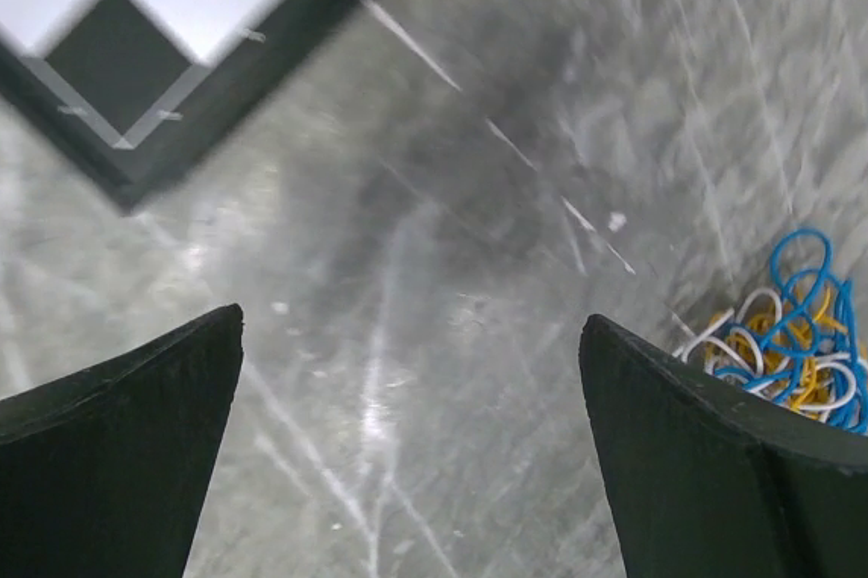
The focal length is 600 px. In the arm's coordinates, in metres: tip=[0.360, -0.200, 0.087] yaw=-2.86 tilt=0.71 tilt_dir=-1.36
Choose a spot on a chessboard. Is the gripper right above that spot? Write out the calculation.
Chessboard: at (134, 15)
Going straight down, the gripper lands at: (407, 270)
Gap right in the picture ≈ -0.081 m
Gap up in the picture ≈ 0.082 m
Picture right, in the arm's axes = (cos(yaw), sin(yaw)) = (cos(-2.86), sin(-2.86)) = (-0.961, -0.278)
Picture up, in the arm's axes = (-sin(yaw), cos(yaw)) = (0.278, -0.961)
Move = gap right * picture right + gap up * picture up = -0.081 * (-0.961, -0.278) + 0.082 * (0.278, -0.961) = (0.101, -0.056) m
Target = tip + move = (0.360, -0.200) + (0.101, -0.056) = (0.461, -0.256) m
Length of the move = sqrt(0.101^2 + (-0.056)^2) = 0.115 m
Lined up (within 0.02 m)? 0.115 >= 0.02, so no
